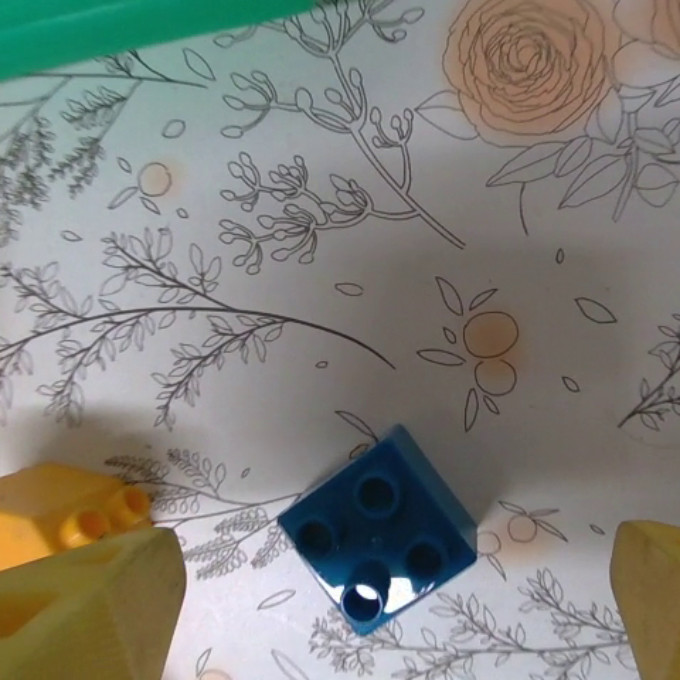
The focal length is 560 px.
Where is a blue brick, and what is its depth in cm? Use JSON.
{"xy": [380, 527], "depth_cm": 11.6}
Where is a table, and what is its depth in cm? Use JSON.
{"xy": [573, 213], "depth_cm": 12.7}
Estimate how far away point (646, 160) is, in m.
0.124
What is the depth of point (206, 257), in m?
0.140
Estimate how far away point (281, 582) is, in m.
0.139
